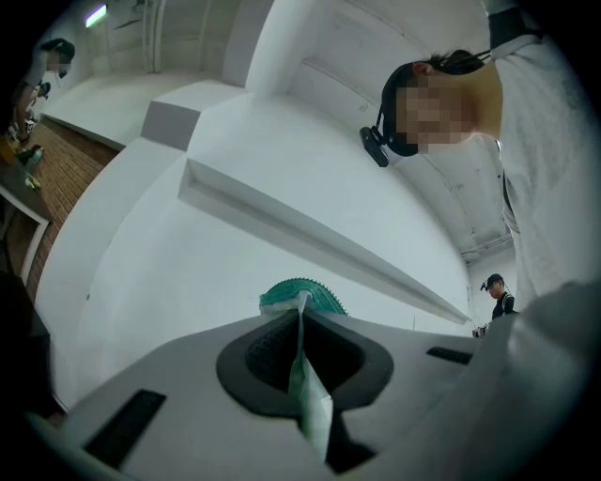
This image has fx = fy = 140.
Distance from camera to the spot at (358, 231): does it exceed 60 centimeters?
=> Yes.
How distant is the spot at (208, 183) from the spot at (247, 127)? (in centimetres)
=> Roughly 48.9 centimeters.
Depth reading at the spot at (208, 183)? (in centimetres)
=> Roughly 68.2 centimeters.
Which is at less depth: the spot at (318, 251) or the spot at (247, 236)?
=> The spot at (247, 236).
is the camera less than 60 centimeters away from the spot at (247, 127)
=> No.
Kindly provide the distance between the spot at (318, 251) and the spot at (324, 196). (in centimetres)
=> Roughly 32.9 centimeters.
